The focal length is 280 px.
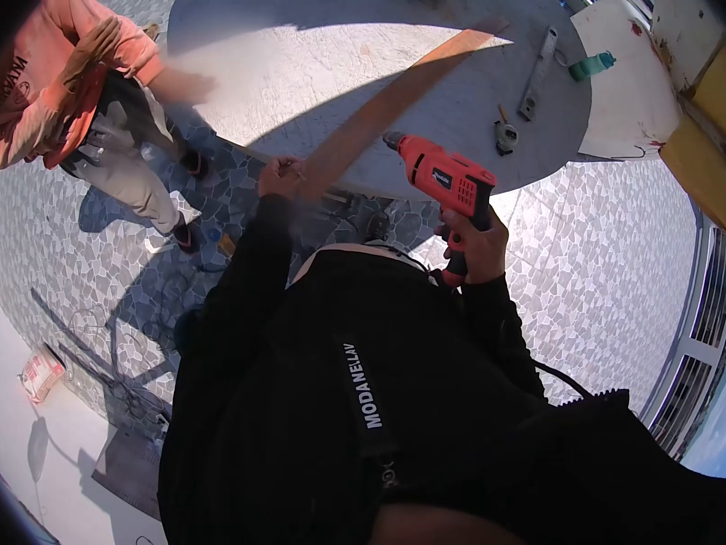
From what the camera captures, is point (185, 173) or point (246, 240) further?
point (185, 173)

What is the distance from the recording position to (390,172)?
1.996ft

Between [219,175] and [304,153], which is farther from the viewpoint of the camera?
[219,175]

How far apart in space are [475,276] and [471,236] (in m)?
0.052

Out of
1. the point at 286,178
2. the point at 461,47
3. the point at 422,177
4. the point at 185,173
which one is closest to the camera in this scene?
the point at 422,177

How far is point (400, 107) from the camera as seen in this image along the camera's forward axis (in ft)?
1.897

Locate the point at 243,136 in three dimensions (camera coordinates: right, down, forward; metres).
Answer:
(-0.275, -0.308, 0.545)

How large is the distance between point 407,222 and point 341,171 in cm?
82.2

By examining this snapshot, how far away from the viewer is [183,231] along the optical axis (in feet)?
3.961

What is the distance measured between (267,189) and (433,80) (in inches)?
19.69

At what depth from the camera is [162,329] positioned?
1.253m

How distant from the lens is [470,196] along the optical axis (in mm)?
339

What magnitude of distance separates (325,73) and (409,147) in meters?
0.365

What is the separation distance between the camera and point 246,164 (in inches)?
48.09

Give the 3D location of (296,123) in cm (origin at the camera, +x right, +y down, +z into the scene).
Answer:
(-15.5, -34.1, 56.8)

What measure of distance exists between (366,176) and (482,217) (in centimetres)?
33.6

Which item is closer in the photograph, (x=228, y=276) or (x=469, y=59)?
(x=228, y=276)

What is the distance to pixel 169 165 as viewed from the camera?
3.729 ft

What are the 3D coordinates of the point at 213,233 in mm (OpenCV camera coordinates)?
(-729, -189, 1223)

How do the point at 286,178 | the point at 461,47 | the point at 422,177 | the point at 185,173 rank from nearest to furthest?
the point at 422,177 < the point at 286,178 < the point at 461,47 < the point at 185,173

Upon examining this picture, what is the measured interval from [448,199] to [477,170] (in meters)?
0.058

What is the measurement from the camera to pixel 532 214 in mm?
1486

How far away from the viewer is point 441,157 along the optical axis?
360 millimetres
